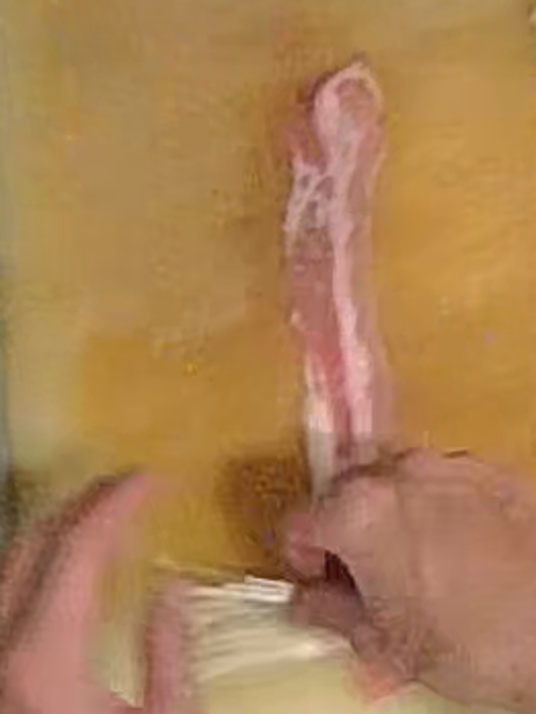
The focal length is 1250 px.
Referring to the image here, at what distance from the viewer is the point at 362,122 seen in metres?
0.57

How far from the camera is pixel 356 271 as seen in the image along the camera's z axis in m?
0.56

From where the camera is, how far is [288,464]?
554 mm

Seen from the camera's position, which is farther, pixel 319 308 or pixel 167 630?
pixel 319 308

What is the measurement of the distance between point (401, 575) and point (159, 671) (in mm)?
92

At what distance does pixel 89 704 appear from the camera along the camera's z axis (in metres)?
0.42

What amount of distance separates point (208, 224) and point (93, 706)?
0.24 m

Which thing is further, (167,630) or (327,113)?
(327,113)

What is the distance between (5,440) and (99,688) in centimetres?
16.4

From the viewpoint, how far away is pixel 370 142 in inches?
22.21

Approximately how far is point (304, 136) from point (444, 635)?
0.840 feet

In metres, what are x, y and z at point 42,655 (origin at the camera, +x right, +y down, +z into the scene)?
(-0.075, 0.099, 0.413)

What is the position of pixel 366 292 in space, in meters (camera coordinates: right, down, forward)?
(0.044, -0.028, 0.560)

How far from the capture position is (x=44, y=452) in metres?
0.55

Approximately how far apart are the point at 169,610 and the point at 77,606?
36 mm

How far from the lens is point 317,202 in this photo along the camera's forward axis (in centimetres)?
56.6

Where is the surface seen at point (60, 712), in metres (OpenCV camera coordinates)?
(-0.069, 0.118, 0.411)

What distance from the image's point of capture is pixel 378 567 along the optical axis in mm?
424

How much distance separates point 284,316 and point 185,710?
0.20m

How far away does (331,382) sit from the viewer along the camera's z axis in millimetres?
556

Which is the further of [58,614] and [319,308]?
[319,308]
